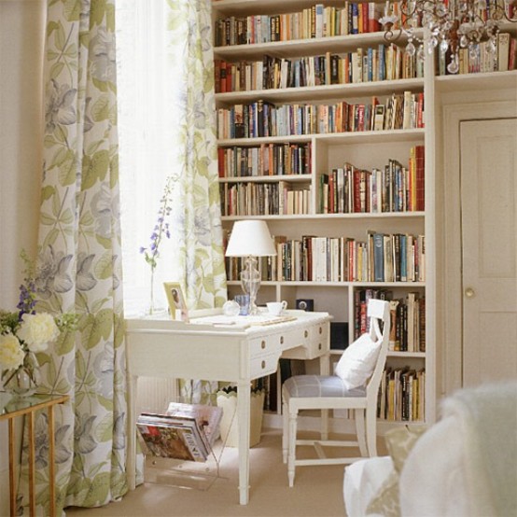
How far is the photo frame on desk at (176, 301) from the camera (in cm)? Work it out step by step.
Opposite edges: (173, 282), (181, 320)
True span ≈ 19.1 cm
Apparent span = √((181 - 173)² + (320 - 282)²) = 39 px
Focal length ≈ 740 px
Distance from the camera = focal length × true span / apparent span = 740 × 19.1 / 39 = 362.4 cm
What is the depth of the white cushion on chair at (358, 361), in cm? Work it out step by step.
Opposite edges: (371, 336), (343, 384)
True span ≈ 26.8 cm
Apparent span = √((371 - 343)² + (384 - 336)²) = 56 px
Distance from the camera = focal length × true span / apparent span = 740 × 26.8 / 56 = 354.1 cm
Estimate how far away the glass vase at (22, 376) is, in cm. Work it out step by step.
Opposite edges: (27, 352), (27, 397)
True span ≈ 16.6 cm
Apparent span = 397 - 352 = 45 px
Distance from the camera = focal length × true span / apparent span = 740 × 16.6 / 45 = 273.0 cm
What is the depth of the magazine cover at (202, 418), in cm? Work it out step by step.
Opposite edges: (170, 402), (217, 439)
True span ≈ 29.3 cm
Apparent span = √((217 - 170)² + (439 - 402)²) = 60 px
Distance from the camera = focal length × true span / apparent span = 740 × 29.3 / 60 = 361.4 cm
